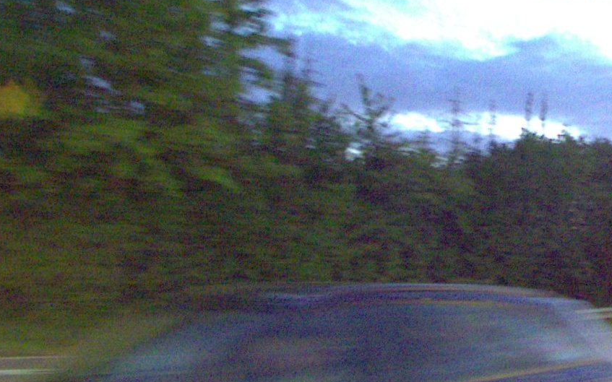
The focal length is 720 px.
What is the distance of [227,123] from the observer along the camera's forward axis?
20.1 metres

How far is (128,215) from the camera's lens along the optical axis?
19.3 m

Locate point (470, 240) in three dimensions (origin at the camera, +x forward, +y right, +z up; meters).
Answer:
(24.64, 5.75, -1.64)

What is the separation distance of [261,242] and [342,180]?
5250 millimetres

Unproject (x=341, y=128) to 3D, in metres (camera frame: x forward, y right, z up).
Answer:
(26.13, 1.33, 2.13)

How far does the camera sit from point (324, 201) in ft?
71.2

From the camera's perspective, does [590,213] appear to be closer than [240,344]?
No

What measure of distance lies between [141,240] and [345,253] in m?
5.59

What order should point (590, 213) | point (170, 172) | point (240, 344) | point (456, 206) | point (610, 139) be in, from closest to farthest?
point (240, 344), point (170, 172), point (456, 206), point (590, 213), point (610, 139)

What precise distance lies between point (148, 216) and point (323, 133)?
29.8ft

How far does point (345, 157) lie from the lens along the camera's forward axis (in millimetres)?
26975

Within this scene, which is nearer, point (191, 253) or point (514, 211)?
point (191, 253)

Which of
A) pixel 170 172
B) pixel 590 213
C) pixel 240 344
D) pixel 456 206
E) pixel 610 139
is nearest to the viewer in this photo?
pixel 240 344

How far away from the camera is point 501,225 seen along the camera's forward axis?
2409cm

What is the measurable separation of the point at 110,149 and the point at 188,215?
2.55m

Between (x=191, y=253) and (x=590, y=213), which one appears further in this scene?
(x=590, y=213)

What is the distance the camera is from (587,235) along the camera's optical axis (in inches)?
1011

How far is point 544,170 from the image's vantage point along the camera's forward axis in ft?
82.9

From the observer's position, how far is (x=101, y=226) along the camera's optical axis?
1907 cm

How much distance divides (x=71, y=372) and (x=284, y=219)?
17265 mm

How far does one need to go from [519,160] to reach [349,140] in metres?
6.45

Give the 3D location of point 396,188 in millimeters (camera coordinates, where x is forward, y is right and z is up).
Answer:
(23100, 2914, 115)

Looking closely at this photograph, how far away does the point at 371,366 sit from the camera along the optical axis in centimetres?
444
